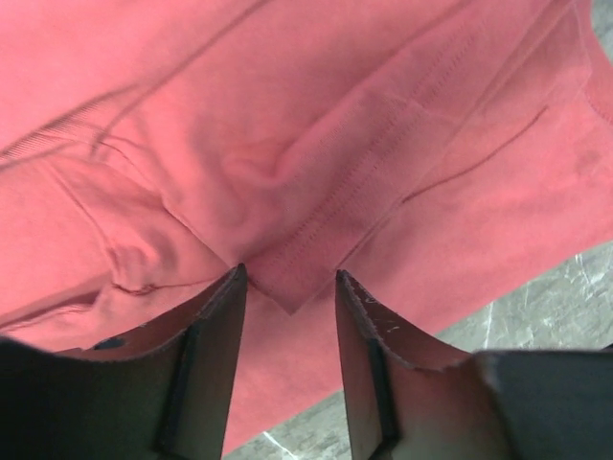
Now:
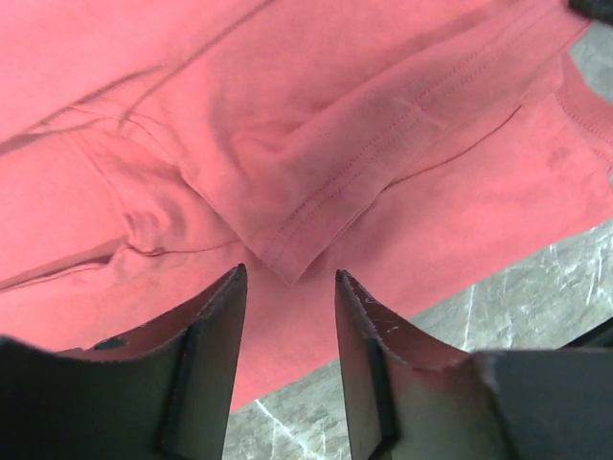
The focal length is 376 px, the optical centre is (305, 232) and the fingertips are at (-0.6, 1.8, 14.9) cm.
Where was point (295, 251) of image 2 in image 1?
[297, 278]
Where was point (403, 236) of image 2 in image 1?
[417, 256]
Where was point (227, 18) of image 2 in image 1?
[212, 27]
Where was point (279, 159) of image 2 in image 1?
[275, 180]
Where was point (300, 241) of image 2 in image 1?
[302, 265]
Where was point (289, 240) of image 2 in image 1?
[290, 265]
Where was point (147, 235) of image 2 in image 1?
[133, 273]
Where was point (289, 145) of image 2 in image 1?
[286, 162]
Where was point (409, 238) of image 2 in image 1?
[423, 257]
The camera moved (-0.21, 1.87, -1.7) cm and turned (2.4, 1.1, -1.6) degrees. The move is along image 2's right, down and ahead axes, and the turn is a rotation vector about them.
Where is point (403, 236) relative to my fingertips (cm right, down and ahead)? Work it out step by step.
Same point in image 1: (417, 256)
Lens distortion: small
Corrected for the turn = (417, 256) rotated by (-2.4, -1.1, 1.6) degrees = (409, 275)
Shift in y = 275 - 236 = 39 px
Pixels from centre = 275 - 232 = 43 px
Depth = (focal length * move down - pixels from centre * move ahead) / shift = (376 * 1.87 - 43 * (-1.7)) / 39 = (703.12 - (-73.1)) / 39 = 776.22 / 39 = 19.9 cm
Right of the camera = (x - centre x) * depth / focal length = (403 - 305) * 19.9 / 376 = 5.2 cm
Down from the camera = (y - centre y) * depth / focal length = (236 - 232) * 19.9 / 376 = 0.2 cm
From the fingertips = (right, down, depth) - fingertips = (5.2, 0.2, 19.9) - (-0.6, 1.8, 14.9) = (5.8, -1.6, 5.0) cm
If I closed now, would that point be between the fingertips? no
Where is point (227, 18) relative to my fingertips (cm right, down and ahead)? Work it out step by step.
Same point in image 1: (212, 27)
Lens distortion: small
Corrected for the turn = (212, 27) rotated by (-2.4, -1.1, 1.6) degrees = (212, 44)
Shift in y = 44 - 18 = 26 px
Pixels from centre = 44 - 232 = -188 px
Depth = (focal length * move down - pixels from centre * move ahead) / shift = (376 * 1.87 - (-188) * (-1.7)) / 26 = (703.12 - 319.6) / 26 = 383.52 / 26 = 14.8 cm
Right of the camera = (x - centre x) * depth / focal length = (227 - 305) * 14.8 / 376 = -3.1 cm
Down from the camera = (y - centre y) * depth / focal length = (18 - 232) * 14.8 / 376 = -8.4 cm
From the fingertips = (right, down, depth) - fingertips = (-3.1, -8.4, 14.8) - (-0.6, 1.8, 14.9) = (-2.5, -10.2, -0.1) cm
If I closed now, would that point be between the fingertips? no
